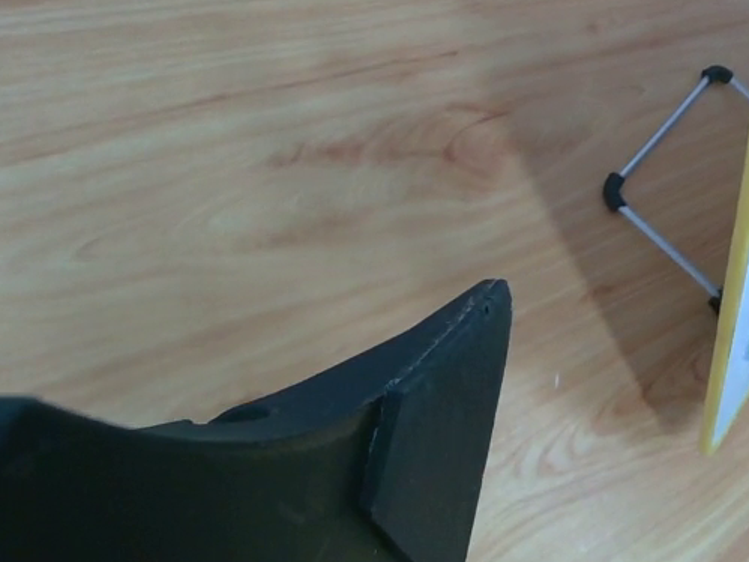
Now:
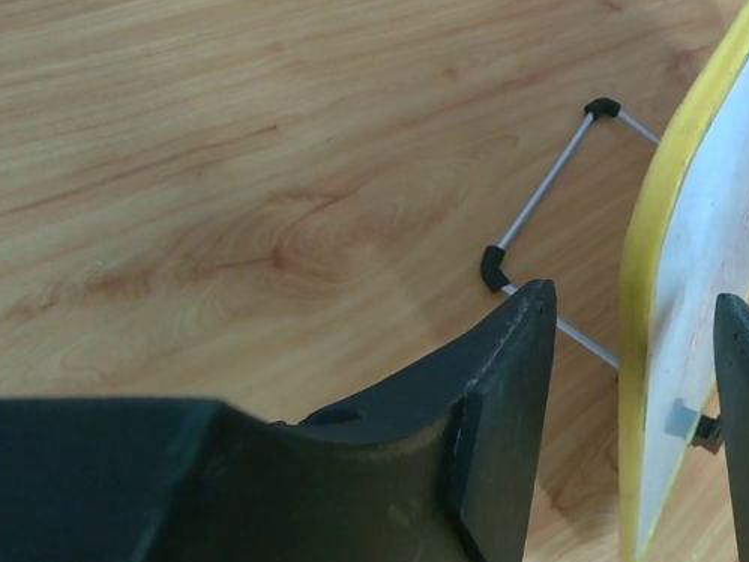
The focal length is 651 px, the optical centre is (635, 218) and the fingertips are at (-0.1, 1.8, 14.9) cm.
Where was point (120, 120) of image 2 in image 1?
[350, 32]
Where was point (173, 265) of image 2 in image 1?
[376, 145]
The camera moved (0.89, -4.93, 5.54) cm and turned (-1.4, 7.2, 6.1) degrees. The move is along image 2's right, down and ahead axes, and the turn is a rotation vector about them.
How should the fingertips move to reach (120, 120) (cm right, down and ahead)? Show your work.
Same point in image 1: (350, 32)
Lens distortion: small
With the camera's turn undone = (350, 32) rotated by (1.4, -7.2, -6.1) degrees = (223, 40)
Disparity in x = 223 − 120 = 103 px
Pixels from centre = 223 − 635 = -412 px
Depth = (focal length × move right − pixels from centre × move ahead) ÷ disparity = (651 × 0.89 − (-412) × 5.54) ÷ 103 = (579.39 − (-2282.48)) ÷ 103 = 2861.87 ÷ 103 = 27.8 cm
Right of the camera ≈ -22.4 cm
Down from the camera ≈ -4.2 cm
Offset = (right, down, depth) − fingertips = (-22.4, -4.2, 27.8) − (-0.1, 1.8, 14.9) = (-22.3, -6.0, 12.9) cm
Would the fingertips close on that exact spot? no
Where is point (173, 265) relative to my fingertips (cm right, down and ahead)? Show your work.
Same point in image 1: (376, 145)
Lens distortion: small
With the camera's turn undone = (376, 145) rotated by (1.4, -7.2, -6.1) degrees = (267, 158)
Disparity in y = 158 − 265 = -107 px
Pixels from centre = 158 − 218 = -60 px
Depth = (focal length × move down − pixels from centre × move ahead) ÷ disparity = (651 × (-4.93) − (-60) × 5.54) ÷ (-107) = (-3209.43 − (-332.4)) ÷ (-107) = -2877.03 ÷ (-107) = 26.9 cm
Right of the camera ≈ -19.4 cm
Down from the camera ≈ 2.0 cm
Offset = (right, down, depth) − fingertips = (-19.4, 2.0, 26.9) − (-0.1, 1.8, 14.9) = (-19.3, 0.2, 12.0) cm
Would the fingertips close on that exact spot? no
